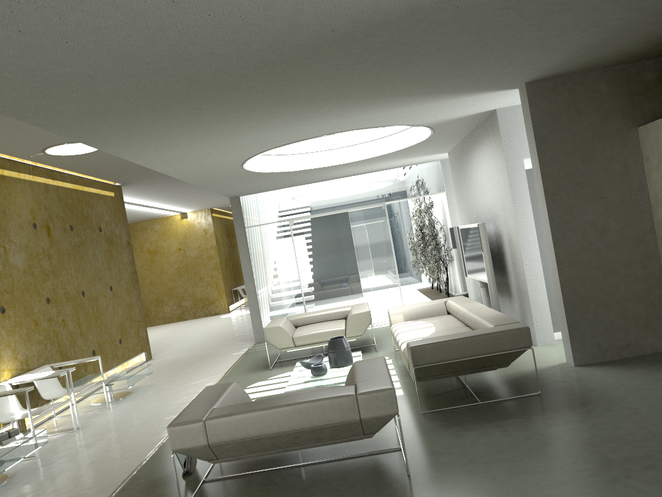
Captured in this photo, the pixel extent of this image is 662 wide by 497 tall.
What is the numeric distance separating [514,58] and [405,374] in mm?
3408

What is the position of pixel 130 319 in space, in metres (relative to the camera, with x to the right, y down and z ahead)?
(-3.55, 1.26, 10.17)

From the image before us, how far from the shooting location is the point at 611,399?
4.34 meters

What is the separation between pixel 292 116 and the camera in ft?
16.7

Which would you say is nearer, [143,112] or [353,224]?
[143,112]

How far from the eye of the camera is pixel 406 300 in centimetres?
1289

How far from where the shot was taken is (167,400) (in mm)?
7031

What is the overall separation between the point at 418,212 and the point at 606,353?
707 centimetres

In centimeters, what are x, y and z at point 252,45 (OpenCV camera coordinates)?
(-44, -114, 322)

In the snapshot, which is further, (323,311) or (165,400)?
(323,311)

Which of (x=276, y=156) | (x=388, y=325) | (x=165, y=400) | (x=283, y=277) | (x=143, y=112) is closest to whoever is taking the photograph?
(x=143, y=112)

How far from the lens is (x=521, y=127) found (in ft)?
21.0

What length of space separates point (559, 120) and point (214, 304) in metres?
14.0

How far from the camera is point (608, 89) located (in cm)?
535

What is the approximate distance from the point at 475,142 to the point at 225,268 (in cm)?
1218

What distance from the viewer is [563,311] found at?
542 centimetres

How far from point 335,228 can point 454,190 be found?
2.26 m

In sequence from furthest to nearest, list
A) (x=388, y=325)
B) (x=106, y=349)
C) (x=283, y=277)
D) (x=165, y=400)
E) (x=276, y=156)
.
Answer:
(x=283, y=277) > (x=388, y=325) > (x=106, y=349) > (x=276, y=156) > (x=165, y=400)

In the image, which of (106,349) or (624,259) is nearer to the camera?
(624,259)

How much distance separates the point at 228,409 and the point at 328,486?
81 centimetres

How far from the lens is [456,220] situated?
34.1 feet

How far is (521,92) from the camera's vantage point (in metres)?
5.51

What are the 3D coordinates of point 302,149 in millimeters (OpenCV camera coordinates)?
(-413, -1449, 8428)
